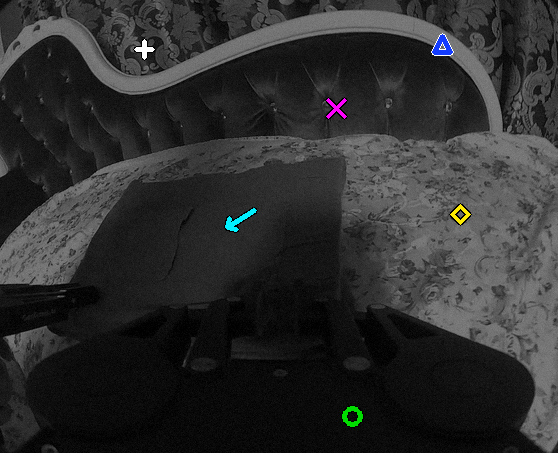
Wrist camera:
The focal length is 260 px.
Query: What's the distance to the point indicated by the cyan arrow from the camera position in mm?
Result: 223 mm
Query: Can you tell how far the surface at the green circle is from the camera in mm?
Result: 40 mm
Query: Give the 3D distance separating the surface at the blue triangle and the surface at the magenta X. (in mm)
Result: 221 mm
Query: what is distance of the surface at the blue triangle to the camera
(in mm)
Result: 277 mm
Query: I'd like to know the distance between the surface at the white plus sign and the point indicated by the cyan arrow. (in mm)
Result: 545 mm
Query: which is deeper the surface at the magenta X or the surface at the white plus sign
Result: The surface at the white plus sign
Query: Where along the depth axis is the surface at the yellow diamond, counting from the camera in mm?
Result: 218 mm
